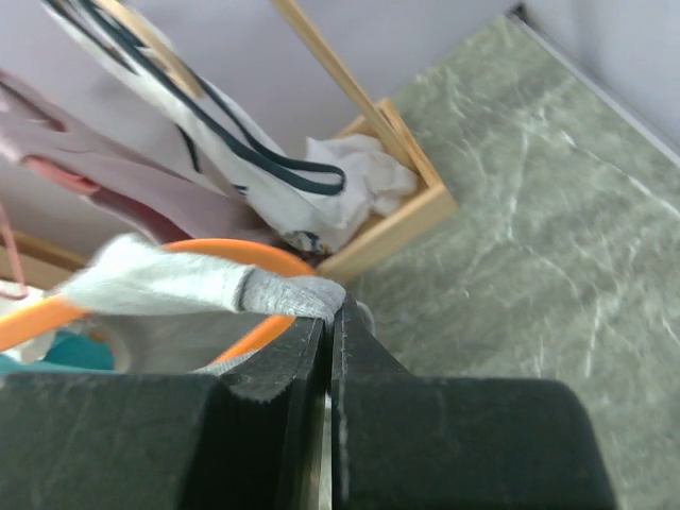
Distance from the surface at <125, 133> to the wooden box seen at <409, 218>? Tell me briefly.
About 0.518 m.
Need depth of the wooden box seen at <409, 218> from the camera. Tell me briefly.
Maybe 0.563 m.
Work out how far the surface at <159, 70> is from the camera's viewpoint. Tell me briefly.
Around 0.335 m.
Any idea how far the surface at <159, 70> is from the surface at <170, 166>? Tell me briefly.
Best guess: 0.484 m.
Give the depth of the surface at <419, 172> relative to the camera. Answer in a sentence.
It's 0.619 m away.
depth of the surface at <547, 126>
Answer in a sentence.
I'd estimate 0.551 m.
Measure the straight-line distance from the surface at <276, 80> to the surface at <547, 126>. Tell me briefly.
About 0.433 m.
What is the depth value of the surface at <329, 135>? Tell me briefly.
Somewhere near 0.804 m.
